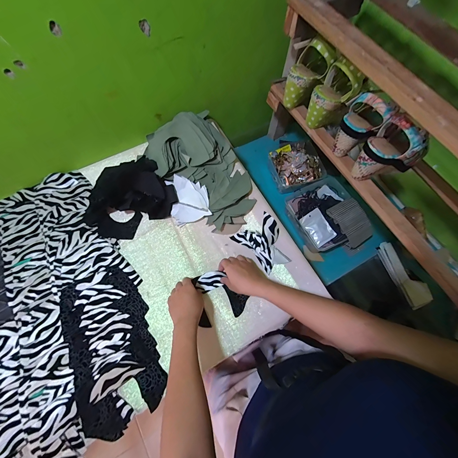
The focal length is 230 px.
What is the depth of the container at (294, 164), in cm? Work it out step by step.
Edge pixels: (272, 175), (318, 155)
True size ≈ 16.6 cm
Size in pixels = √((318 - 272)² + (175 - 155)²) = 50 px
Depth = focal length · true size / size in pixels = 230 · 16.6 / 50 = 76.4 cm
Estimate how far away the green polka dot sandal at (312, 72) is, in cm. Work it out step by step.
Edge pixels: (328, 43), (284, 106)
True size ≈ 17.6 cm
Size in pixels = √((328 - 284)² + (106 - 43)²) = 77 px
Depth = focal length · true size / size in pixels = 230 · 17.6 / 77 = 52.6 cm
